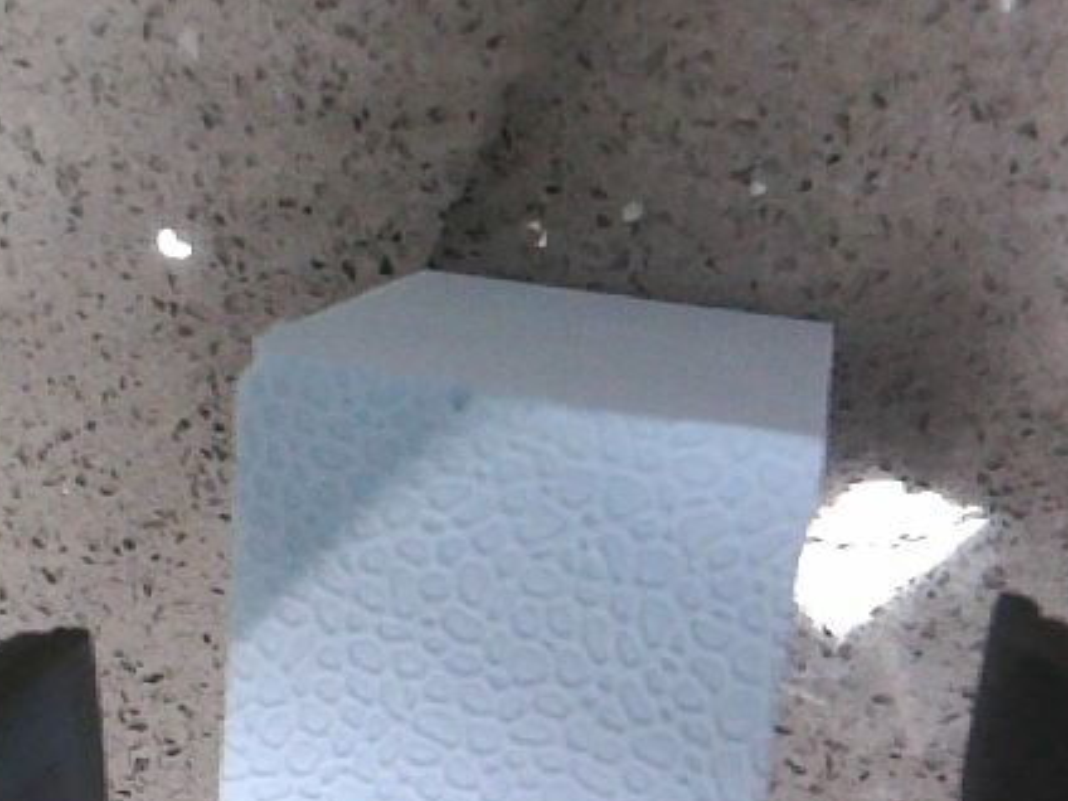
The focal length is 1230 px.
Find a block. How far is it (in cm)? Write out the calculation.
Position in the image: (522, 502)
Edges: (235, 562), (785, 651)
Size in pixels = √((785 - 235)² + (651 - 562)²) = 557 px
True size ≈ 5.7 cm
Depth = focal length · true size / size in pixels = 1230 · 5.7 / 557 = 12.6 cm
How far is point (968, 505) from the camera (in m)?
0.171
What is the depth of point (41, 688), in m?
0.089
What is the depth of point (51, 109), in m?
0.189
